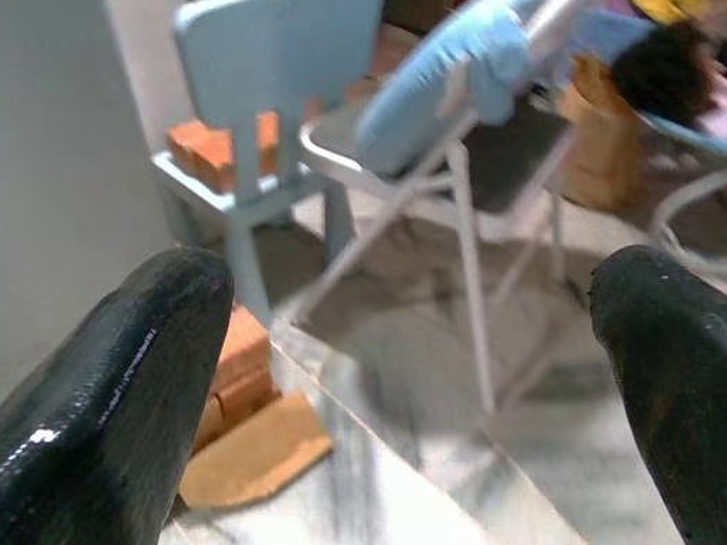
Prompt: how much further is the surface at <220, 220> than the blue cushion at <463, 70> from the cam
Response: 37.2 centimetres

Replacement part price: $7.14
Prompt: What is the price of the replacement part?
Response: $7.14

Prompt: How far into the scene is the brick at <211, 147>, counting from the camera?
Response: 100.2 centimetres

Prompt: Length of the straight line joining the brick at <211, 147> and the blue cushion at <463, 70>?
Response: 54.4 centimetres

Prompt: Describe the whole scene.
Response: Two dark, shiny gripper fingers frame a blurry view of a pale floor with a small light blue chair and a folding chair with a light metal frame. Orange-red bricks sit on the blue chair and on the floor at the left, next to a flat tan piece. A light blue padded item rests on the folding chair, and a brown bag and other clutter are in the background.

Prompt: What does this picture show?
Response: It shows a blurry view between two dark gripper fingers of a light blue chair, a folding chair and some orange-red bricks in a cluttered room.

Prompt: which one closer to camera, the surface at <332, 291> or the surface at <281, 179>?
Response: The surface at <281, 179>

